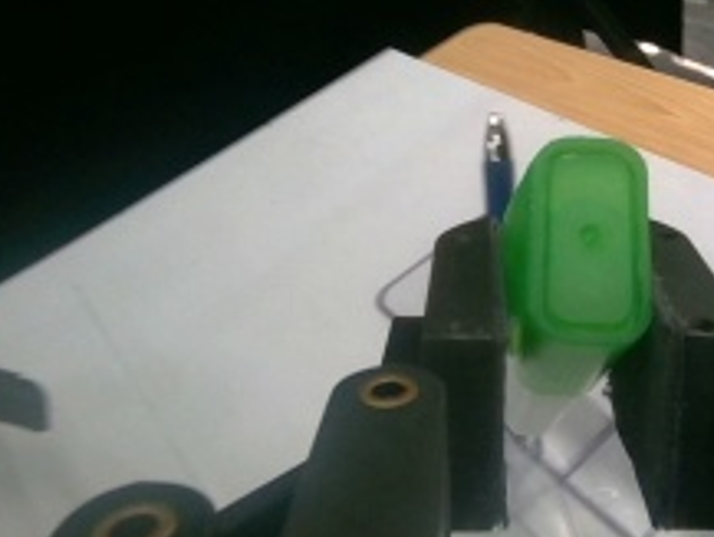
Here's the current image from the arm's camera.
The blue pen @ (498, 169) appears at a camera distance of 9.3 inches.
Looking through the camera, the green-capped white marker @ (584, 222) is about 3.3 inches away.
Of point (337, 163) and point (179, 130), the one with the larger depth is point (179, 130).
Between point (34, 370) and point (8, 166), the greater distance from the camera belongs to point (8, 166).
Seen from the camera, of point (1, 169) and point (544, 232) the further one is point (1, 169).
Point (692, 11) has a depth from the camera of 65.2 inches.
